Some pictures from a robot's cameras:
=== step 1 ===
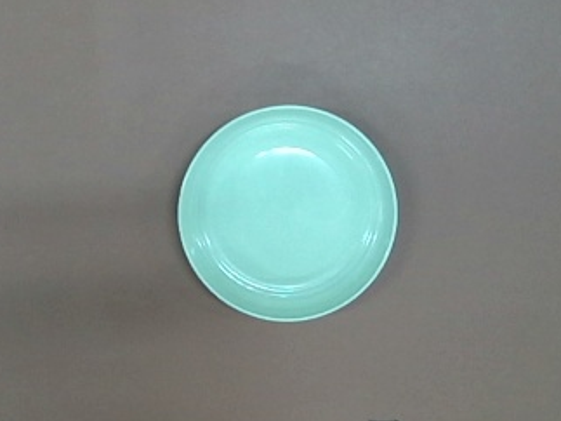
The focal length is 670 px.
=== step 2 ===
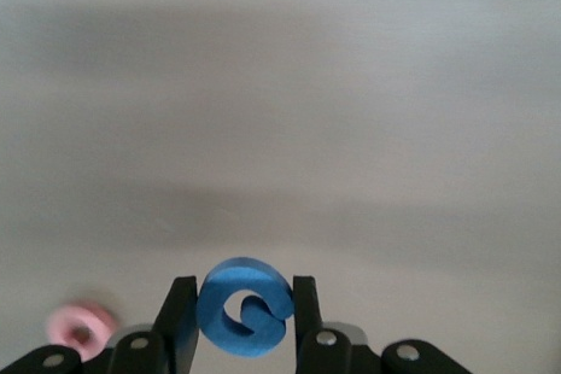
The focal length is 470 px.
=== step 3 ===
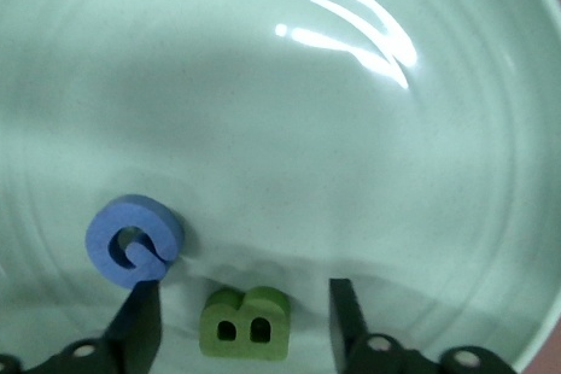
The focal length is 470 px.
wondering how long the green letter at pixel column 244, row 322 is About 0.030 metres, I think.
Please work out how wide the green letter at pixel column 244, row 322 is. About 0.021 metres, judging by the image.
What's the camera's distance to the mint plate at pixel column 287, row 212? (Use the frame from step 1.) I'd estimate 0.627 metres.
